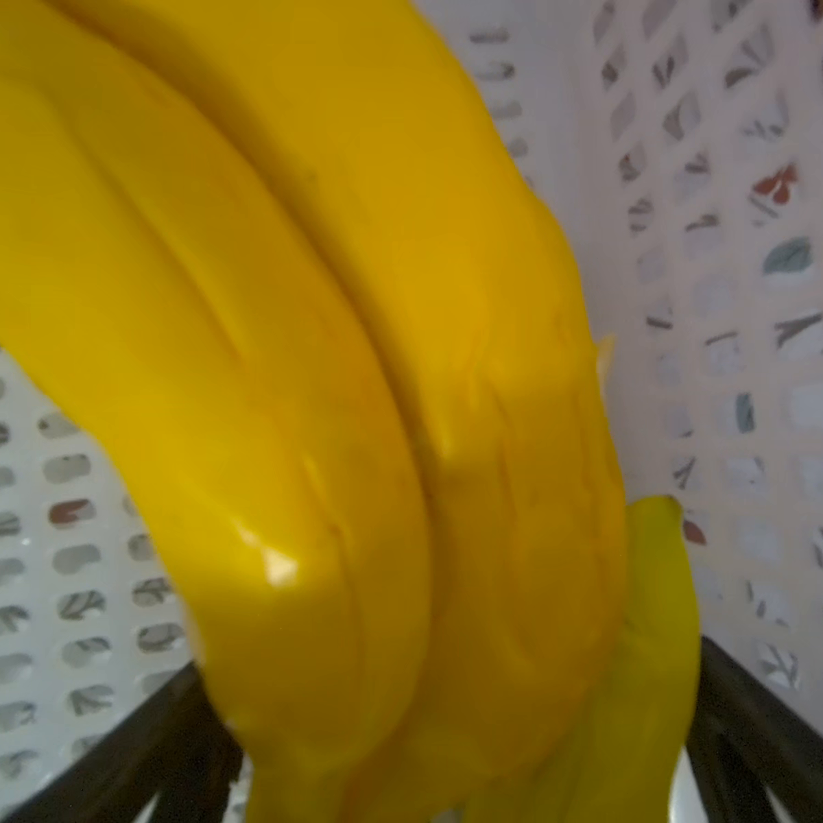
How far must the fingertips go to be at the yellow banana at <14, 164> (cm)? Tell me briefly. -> Around 10.1 centimeters to the yellow banana at <14, 164>.
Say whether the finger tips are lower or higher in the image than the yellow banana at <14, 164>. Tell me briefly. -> In the image, the finger tips appear lower than the yellow banana at <14, 164>.
